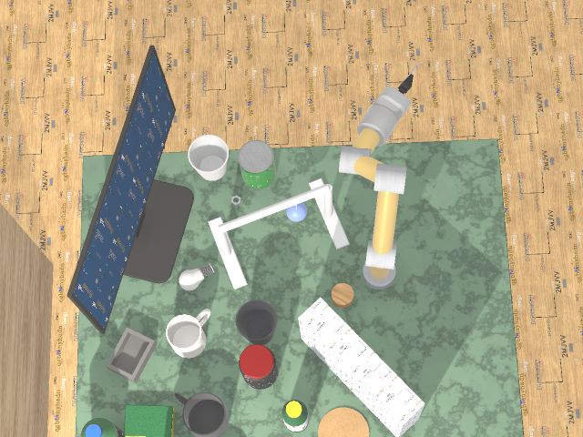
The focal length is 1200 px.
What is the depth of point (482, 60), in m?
3.628
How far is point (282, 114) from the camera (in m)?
3.601
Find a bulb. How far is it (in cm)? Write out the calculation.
Pixel: (194, 277)
Edges: (180, 284), (212, 268)
Size in the image = √((212 − 180)² + (284 − 268)²) = 36 px
Actual size ≈ 7.6 cm
Depth = focal length × actual size ÷ size in the image = 1200 × 7.6 ÷ 36 = 253.3 cm
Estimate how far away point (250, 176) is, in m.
2.510
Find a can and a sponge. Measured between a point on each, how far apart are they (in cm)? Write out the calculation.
Can: at (257, 164), depth ≈ 248.8 cm
Sponge: at (148, 421), depth ≈ 241.4 cm
Offset in the image plane ≈ 56.4 cm
Depth offset = 248.8 − 241.4 = 7.4 cm
Total distance = √(offset in the image plane² + depth offset²) = √(56.4² + 7.4²) = 56.9 cm
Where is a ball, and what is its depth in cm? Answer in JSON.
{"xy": [297, 212], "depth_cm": 244.2}
